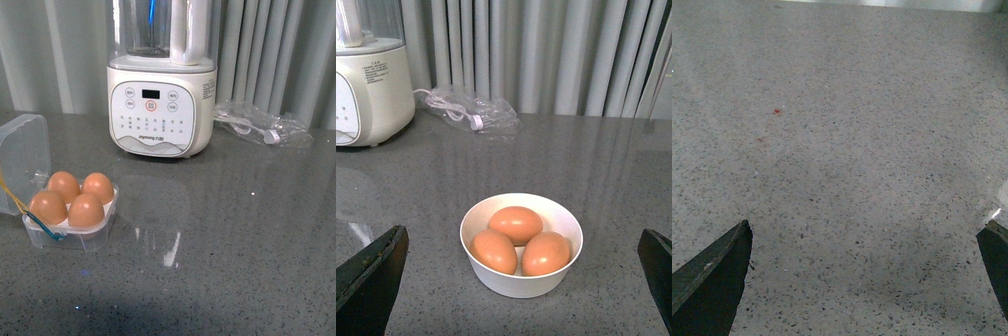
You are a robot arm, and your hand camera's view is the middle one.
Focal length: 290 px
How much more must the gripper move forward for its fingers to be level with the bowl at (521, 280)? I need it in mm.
Roughly 85 mm.
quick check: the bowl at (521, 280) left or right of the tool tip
Right, judging by the image.
